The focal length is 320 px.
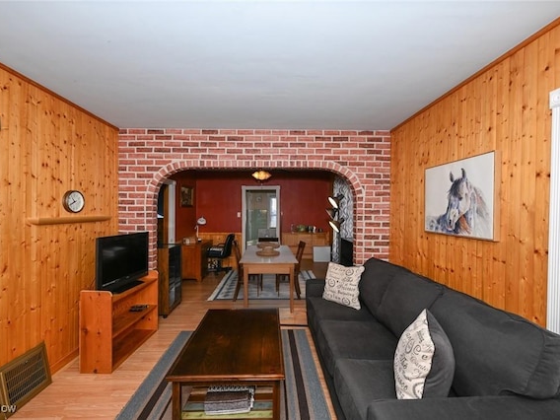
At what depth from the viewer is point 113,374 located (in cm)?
271

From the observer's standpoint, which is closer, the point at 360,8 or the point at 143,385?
the point at 360,8

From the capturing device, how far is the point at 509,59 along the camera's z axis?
2.04 meters

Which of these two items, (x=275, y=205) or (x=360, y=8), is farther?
(x=275, y=205)

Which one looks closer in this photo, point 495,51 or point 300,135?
point 495,51

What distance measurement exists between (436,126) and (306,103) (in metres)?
1.21

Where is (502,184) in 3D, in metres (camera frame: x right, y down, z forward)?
(1.44, -0.16, 2.10)

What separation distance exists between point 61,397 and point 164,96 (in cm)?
248

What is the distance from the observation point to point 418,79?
2408mm

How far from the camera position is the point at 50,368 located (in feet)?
8.78

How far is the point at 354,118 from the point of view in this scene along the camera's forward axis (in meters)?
3.40

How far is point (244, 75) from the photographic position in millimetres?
2306

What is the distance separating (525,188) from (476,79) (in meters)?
0.94

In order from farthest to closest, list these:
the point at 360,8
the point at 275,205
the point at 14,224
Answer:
the point at 275,205 → the point at 14,224 → the point at 360,8

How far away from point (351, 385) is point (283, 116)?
250 cm

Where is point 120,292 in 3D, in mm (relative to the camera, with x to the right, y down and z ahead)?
(-1485, 767, 2986)

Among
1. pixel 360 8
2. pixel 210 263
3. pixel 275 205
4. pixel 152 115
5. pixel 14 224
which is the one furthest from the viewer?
pixel 275 205

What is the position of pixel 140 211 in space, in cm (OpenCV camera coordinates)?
(-167, 2, 383)

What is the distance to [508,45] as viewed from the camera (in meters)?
1.93

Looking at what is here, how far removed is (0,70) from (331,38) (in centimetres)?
222

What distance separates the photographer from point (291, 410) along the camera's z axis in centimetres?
222

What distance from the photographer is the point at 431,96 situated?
2.76 meters

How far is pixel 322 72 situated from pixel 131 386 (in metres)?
2.78
